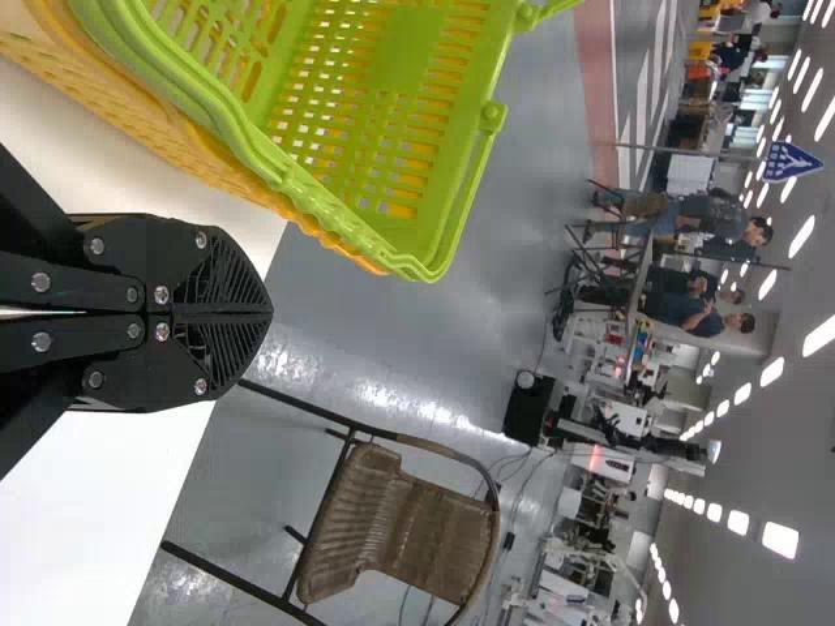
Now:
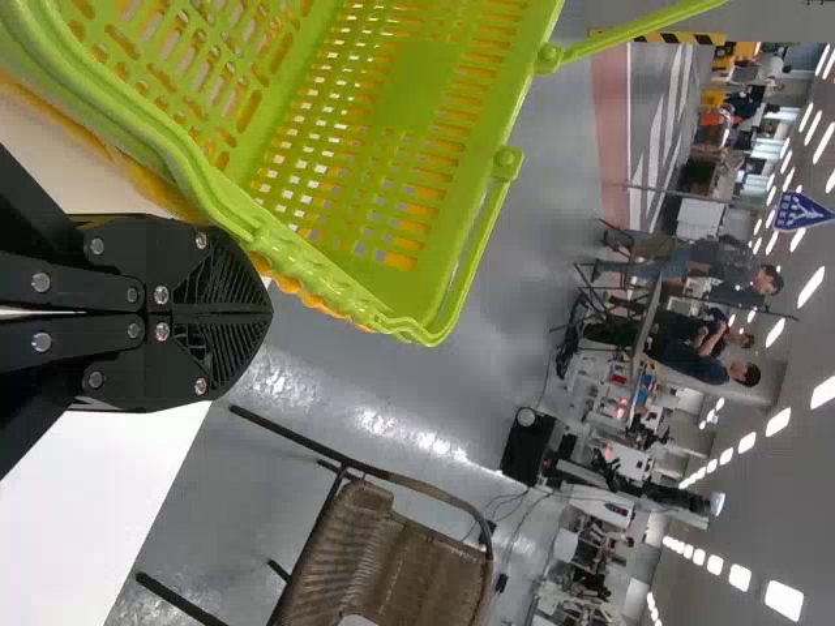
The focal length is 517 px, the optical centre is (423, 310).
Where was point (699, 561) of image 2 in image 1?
[699, 510]
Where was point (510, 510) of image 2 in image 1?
[514, 470]
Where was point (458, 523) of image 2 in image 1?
[465, 483]
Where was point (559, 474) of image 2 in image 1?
[559, 432]
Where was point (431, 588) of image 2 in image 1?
[442, 541]
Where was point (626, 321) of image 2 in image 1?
[620, 280]
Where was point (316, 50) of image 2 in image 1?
[308, 20]
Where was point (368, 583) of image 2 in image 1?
[382, 540]
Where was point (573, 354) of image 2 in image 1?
[569, 316]
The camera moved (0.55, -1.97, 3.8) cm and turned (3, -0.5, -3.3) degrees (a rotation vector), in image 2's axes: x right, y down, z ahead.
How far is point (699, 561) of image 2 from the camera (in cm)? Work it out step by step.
Match in image 1: (699, 510)
Lens distortion: small
Corrected for the turn = (699, 510) rotated by (-3, 0.5, 3.3) degrees = (698, 559)
Shift in y = 559 − 561 = -2 px, too small to triangulate
Depth by eye ≈ 699.6 cm
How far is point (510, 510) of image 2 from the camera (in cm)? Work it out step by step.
Match in image 1: (514, 470)
Lens distortion: small
Corrected for the turn = (514, 470) rotated by (-3, 0.5, 3.3) degrees = (510, 506)
Shift in y = 506 − 510 = -4 px, too small to triangulate
Depth by eye ≈ 490.4 cm
